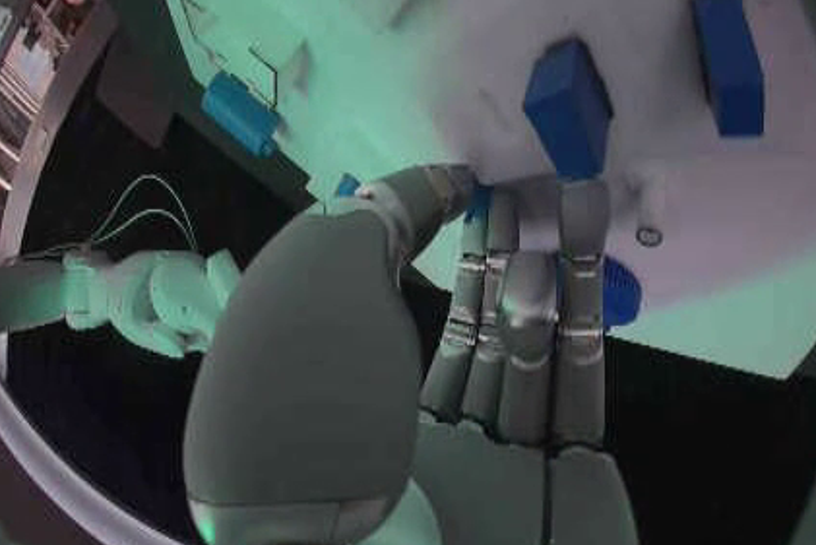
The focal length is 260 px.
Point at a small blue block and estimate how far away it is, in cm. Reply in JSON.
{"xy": [566, 107], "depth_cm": 4.3}
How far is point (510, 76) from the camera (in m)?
0.063
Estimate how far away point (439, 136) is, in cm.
10.5
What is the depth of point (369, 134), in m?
0.135
